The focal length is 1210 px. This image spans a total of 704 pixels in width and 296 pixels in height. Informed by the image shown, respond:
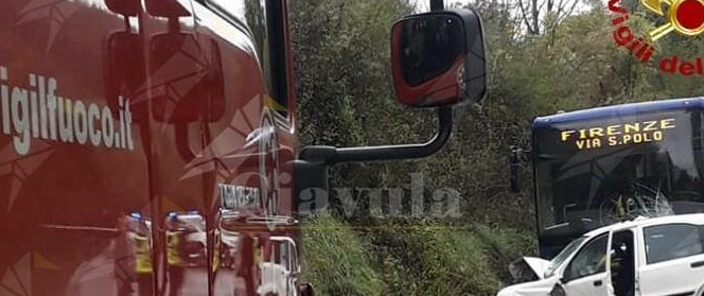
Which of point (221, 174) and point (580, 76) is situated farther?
point (580, 76)

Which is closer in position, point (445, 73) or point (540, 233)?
point (445, 73)

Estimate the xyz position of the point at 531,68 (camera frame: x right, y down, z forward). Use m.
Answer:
(1.89, -0.84, 12.79)

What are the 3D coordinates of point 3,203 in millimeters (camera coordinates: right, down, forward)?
(-450, 71, 1556)

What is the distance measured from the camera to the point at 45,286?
1649 millimetres

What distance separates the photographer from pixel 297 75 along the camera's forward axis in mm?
9017

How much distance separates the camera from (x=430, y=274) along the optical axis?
516 inches

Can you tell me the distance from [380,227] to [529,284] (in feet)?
6.28

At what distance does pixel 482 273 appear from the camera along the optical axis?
13.1 metres

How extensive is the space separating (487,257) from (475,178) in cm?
101

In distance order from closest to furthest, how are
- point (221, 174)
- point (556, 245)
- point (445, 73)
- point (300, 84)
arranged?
point (221, 174) < point (445, 73) < point (300, 84) < point (556, 245)

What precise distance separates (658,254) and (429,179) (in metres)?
2.68

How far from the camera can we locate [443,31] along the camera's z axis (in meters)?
3.22

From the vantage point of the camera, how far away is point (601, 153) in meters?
11.7

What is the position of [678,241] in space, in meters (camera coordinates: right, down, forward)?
(3.13, 0.90, 11.67)

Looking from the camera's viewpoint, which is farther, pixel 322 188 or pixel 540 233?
pixel 540 233

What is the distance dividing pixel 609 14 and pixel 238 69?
9350 millimetres

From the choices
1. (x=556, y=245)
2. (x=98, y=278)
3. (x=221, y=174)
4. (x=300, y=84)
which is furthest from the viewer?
(x=556, y=245)

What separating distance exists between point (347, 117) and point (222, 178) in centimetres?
790

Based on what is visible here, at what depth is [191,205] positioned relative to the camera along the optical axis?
2248 millimetres

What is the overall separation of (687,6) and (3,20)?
880 cm

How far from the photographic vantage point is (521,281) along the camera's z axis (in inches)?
483

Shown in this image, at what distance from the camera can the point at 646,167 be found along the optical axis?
37.4 feet
